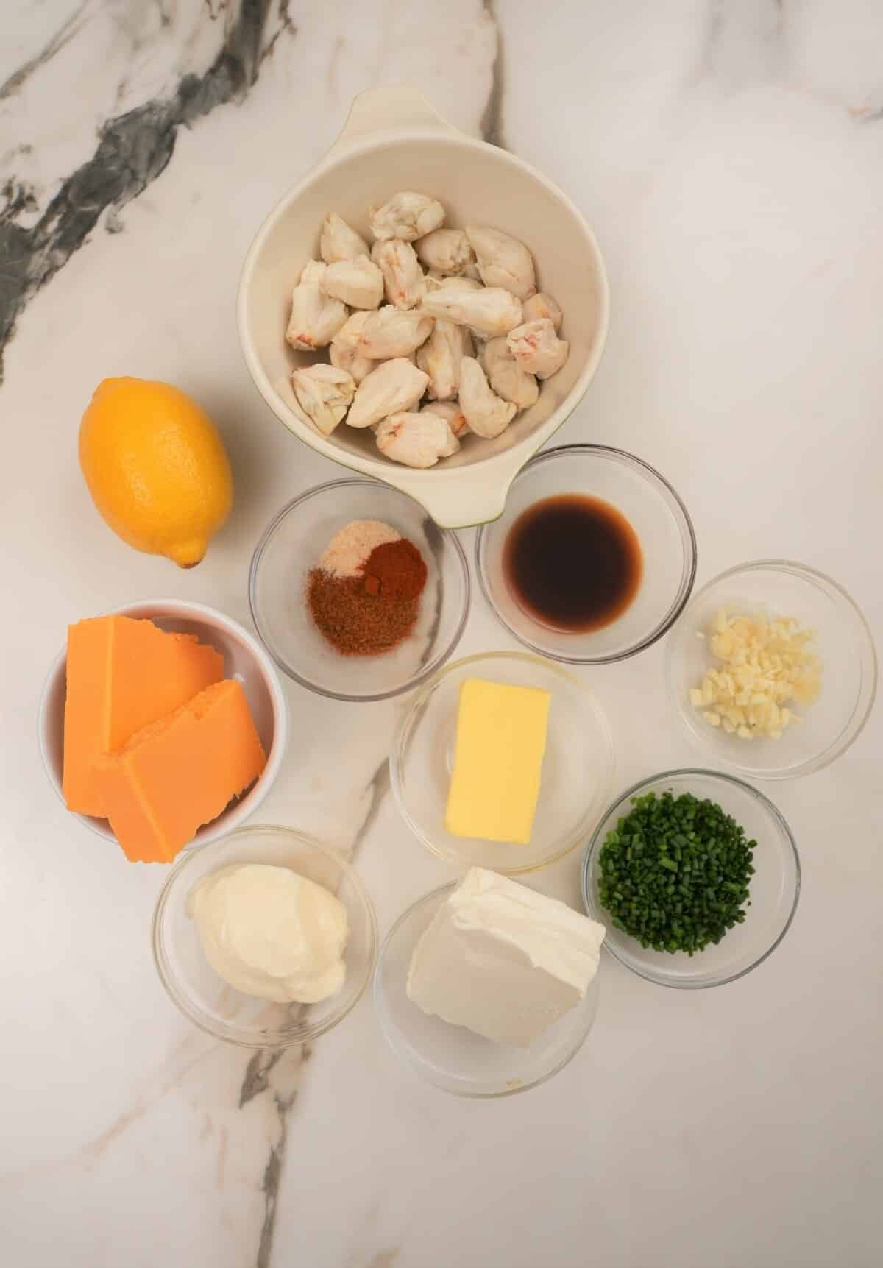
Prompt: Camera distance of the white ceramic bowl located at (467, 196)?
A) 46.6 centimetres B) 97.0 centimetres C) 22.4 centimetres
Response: A) 46.6 centimetres

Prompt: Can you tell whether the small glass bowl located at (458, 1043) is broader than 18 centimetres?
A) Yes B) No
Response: B) No

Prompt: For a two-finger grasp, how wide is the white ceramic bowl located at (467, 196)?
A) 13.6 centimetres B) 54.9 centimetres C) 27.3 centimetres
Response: A) 13.6 centimetres

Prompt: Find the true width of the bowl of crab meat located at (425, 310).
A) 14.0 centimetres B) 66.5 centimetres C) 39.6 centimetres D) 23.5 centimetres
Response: A) 14.0 centimetres

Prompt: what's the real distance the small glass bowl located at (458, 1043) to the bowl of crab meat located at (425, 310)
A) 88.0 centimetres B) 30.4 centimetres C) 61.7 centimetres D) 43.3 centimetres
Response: B) 30.4 centimetres

